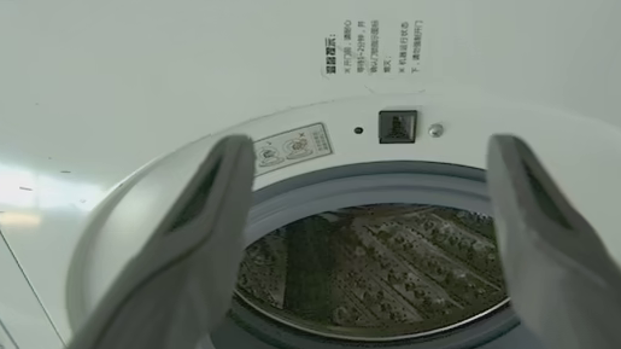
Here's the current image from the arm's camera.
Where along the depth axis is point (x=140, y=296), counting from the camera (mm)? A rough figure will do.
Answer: 80 mm
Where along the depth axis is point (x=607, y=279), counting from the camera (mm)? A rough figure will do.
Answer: 75 mm
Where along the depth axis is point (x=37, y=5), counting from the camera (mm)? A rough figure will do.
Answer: 272 mm
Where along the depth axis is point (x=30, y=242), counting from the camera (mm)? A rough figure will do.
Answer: 389 mm
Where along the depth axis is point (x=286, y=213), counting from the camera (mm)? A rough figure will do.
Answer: 389 mm
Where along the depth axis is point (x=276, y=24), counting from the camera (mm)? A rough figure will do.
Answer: 273 mm
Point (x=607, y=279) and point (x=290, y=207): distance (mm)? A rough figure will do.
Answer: 314 mm
